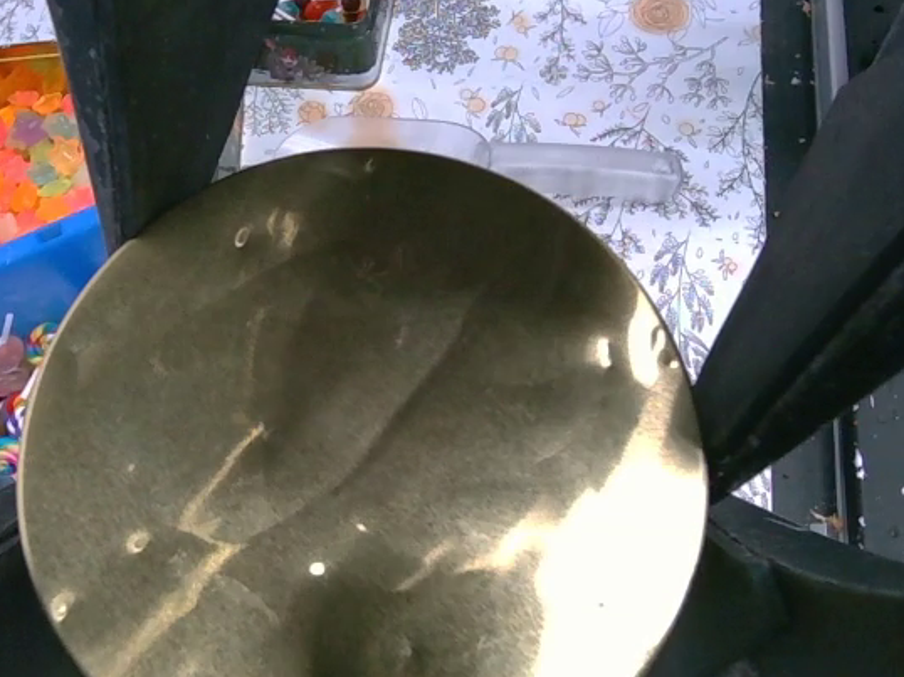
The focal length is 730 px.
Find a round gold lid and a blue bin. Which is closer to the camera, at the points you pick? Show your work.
Round gold lid: pixel (362, 481), depth ≈ 8.3 cm
Blue bin: pixel (26, 279), depth ≈ 33.0 cm
Compare the depths: 8.3 < 33.0
Answer: round gold lid
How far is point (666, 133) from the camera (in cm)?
44.3
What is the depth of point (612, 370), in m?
0.09
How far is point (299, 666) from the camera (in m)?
0.07
